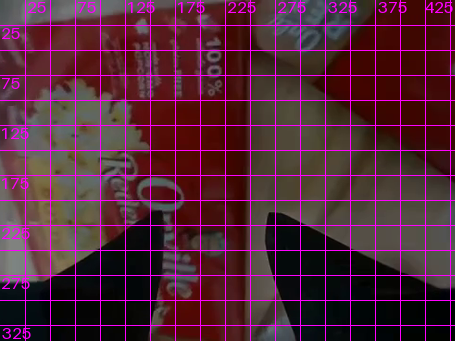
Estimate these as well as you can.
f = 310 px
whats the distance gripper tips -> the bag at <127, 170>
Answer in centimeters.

around 4.0cm

